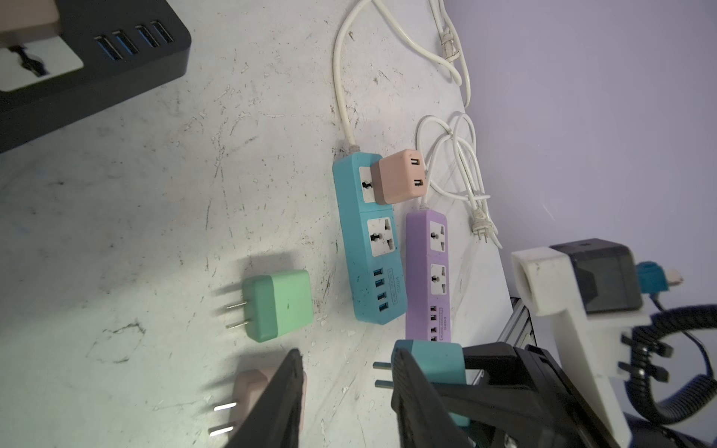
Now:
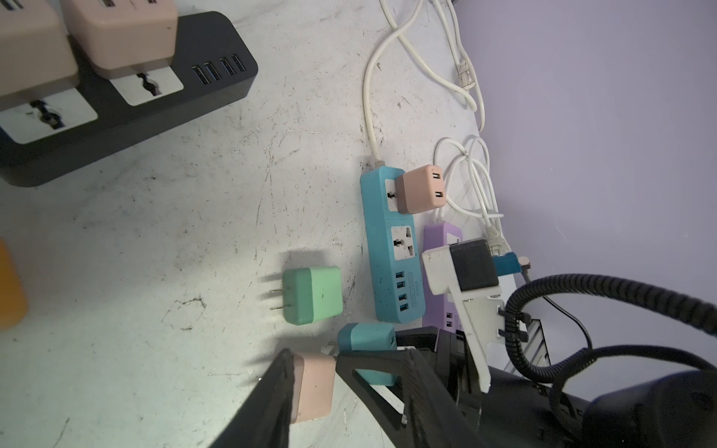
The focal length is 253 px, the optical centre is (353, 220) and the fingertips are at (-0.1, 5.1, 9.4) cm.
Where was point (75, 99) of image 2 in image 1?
out of view
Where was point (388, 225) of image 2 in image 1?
[364, 218]
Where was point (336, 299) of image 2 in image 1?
[304, 309]
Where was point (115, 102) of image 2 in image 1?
out of view
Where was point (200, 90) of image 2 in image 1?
[110, 68]
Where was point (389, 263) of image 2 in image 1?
[365, 260]
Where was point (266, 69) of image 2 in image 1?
[210, 40]
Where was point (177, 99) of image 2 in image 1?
[75, 81]
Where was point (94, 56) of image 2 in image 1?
out of view
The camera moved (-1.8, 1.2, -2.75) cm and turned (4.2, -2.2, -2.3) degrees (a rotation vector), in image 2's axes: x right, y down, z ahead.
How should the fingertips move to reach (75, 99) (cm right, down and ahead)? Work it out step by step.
Same point in image 1: out of view, so can't triangulate
Depth ≈ 13.4 cm
Right of the camera ≈ -14.8 cm
Down from the camera ≈ -6.0 cm
Offset = (right, down, depth) - fingertips = (-14.8, -6.0, 13.4) - (-0.1, 5.1, 9.4) = (-14.7, -11.1, 4.0) cm
Is that point where the fingertips would close? no
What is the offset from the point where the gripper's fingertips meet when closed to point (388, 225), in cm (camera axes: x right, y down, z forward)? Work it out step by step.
Same point in image 1: (364, 218)
Lens distortion: small
Corrected for the turn = (364, 218) rotated by (-4.2, 2.2, 2.3) degrees = (373, 237)
Shift in x = 373 - 388 = -15 px
Pixels from centre = 373 - 353 = 20 px
Depth = (focal length × move right - pixels from centre × move ahead) / shift = (253 × (-1.8) - 20 × (-2.75)) / (-15) = (-455.4 - (-55)) / (-15) = -400.4 / (-15) = 26.7 cm
Right of the camera = (x - centre x) × depth / focal length = (388 - 353) × 26.7 / 253 = 3.7 cm
Down from the camera = (y - centre y) × depth / focal length = (225 - 220) × 26.7 / 253 = 0.5 cm
Offset = (right, down, depth) - fingertips = (3.7, 0.5, 26.7) - (-0.1, 5.1, 9.4) = (3.8, -4.6, 17.3) cm
Is that point where the fingertips would close? no
